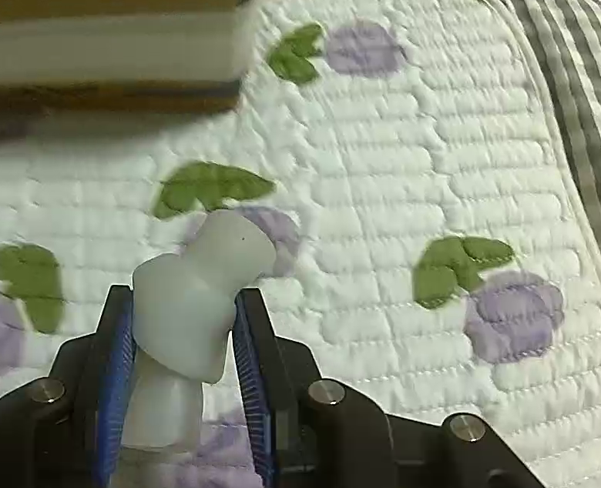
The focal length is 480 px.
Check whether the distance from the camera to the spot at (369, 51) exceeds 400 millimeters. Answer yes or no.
no
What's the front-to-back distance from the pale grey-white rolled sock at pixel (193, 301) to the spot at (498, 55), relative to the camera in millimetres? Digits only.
122
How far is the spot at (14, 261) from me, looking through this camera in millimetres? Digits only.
176
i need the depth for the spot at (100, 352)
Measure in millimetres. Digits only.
84
